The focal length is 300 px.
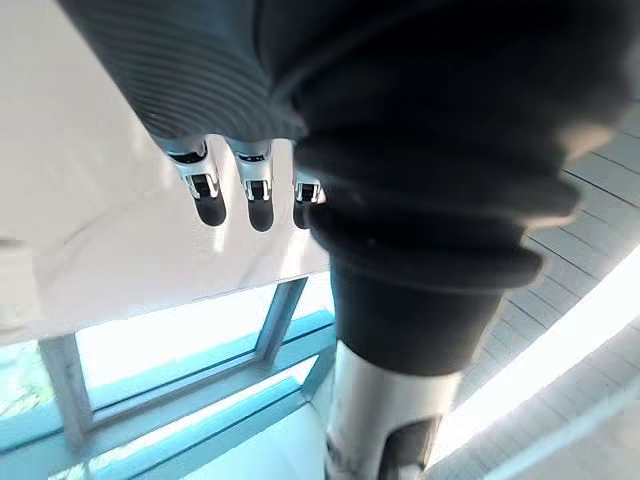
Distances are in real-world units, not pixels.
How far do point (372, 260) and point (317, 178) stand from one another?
0.024 metres

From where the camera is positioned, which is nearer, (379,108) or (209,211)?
(379,108)

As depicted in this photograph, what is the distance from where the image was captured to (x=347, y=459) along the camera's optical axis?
7.6 cm

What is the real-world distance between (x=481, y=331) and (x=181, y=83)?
0.091 m

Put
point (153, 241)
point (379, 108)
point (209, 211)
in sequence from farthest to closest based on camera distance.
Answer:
point (153, 241), point (209, 211), point (379, 108)

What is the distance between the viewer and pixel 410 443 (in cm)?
7.1

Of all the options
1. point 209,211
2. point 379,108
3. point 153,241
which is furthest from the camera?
point 153,241

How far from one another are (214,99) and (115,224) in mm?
648

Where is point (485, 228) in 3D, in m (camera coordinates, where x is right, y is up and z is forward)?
(0.028, 0.004, 0.054)

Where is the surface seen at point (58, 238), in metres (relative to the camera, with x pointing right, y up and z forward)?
(-0.491, 0.020, 0.549)

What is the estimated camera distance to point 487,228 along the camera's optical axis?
5.4 centimetres

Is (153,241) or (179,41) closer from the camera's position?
(179,41)

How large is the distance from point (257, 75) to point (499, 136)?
0.165 feet

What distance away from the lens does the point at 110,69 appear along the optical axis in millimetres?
73

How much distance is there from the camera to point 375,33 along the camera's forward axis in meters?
0.047

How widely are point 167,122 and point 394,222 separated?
0.247ft

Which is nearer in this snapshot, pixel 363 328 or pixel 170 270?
pixel 363 328

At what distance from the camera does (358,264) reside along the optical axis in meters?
0.060

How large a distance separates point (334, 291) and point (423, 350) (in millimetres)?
24

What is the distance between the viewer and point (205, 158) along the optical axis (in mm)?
122

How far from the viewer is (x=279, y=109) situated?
0.073 metres

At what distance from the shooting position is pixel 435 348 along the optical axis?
0.063 meters

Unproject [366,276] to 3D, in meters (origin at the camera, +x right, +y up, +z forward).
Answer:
(0.008, -0.005, 0.061)
